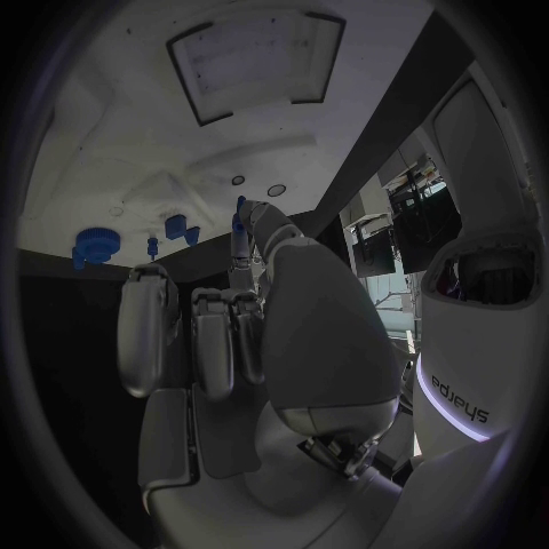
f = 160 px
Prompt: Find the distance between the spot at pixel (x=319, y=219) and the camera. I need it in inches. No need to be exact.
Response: 13 in

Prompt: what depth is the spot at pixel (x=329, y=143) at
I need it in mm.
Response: 117 mm

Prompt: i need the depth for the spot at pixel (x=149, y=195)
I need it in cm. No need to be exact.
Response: 10 cm

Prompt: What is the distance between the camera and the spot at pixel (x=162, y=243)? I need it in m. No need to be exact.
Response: 0.20 m

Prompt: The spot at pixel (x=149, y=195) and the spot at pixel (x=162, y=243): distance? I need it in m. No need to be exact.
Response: 0.12 m

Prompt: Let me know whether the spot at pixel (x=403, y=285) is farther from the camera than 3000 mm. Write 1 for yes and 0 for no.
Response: 0

